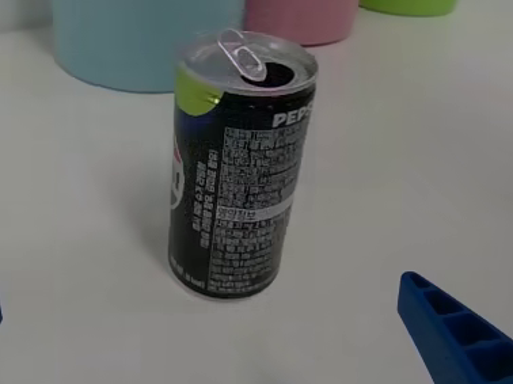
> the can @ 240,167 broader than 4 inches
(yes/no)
No
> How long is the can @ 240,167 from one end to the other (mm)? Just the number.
112
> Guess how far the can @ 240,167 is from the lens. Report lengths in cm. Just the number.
19.2
